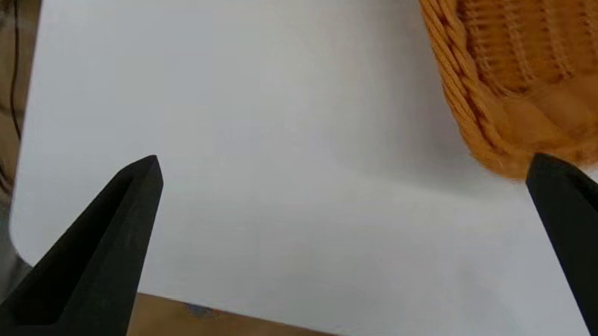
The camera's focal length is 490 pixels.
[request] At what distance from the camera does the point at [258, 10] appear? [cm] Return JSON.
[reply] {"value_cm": 32.4}
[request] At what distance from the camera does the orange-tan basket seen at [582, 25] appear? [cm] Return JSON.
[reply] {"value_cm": 30.4}
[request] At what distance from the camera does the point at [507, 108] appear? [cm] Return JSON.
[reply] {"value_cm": 29.4}
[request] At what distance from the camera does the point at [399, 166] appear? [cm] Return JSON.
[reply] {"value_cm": 32.1}
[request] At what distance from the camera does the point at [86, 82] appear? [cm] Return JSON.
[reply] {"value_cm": 33.6}
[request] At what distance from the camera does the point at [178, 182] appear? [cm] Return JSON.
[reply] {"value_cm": 33.3}
